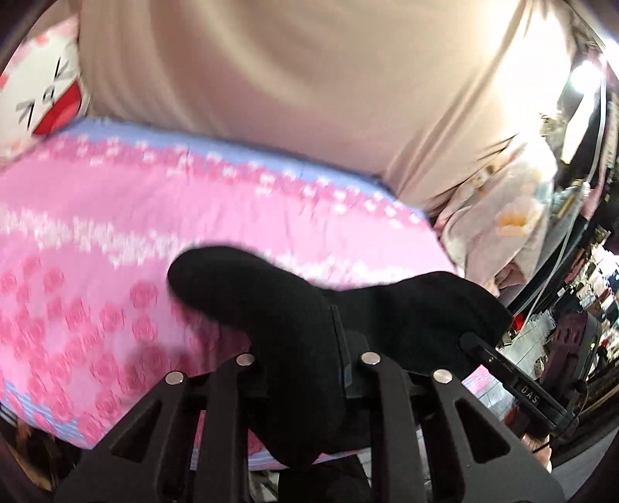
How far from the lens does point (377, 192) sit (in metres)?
0.718

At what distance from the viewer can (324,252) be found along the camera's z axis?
1.374 feet

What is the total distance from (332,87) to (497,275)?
0.838 metres

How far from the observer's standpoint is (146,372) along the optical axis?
0.169 metres

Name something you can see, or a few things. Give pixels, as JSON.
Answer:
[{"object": "lamp", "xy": [584, 79]}, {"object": "pink rose-patterned bedcover", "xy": [96, 240]}]

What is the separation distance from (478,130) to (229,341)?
82.4cm

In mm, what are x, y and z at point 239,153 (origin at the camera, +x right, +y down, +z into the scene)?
(-173, -252, 552)

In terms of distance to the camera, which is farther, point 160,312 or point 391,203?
point 391,203

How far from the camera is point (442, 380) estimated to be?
0.213 feet

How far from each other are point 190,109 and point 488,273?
96.1 centimetres

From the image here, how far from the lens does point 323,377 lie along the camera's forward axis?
7.7 centimetres

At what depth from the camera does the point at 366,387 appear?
7.4 centimetres

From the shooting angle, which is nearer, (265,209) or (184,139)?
(265,209)

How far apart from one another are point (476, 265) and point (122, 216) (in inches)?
35.39

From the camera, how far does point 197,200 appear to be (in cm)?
37.3

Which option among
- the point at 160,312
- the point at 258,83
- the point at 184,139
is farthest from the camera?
the point at 184,139

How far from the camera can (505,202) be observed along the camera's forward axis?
0.527 meters

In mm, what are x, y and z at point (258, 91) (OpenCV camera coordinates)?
(-104, -339, 411)
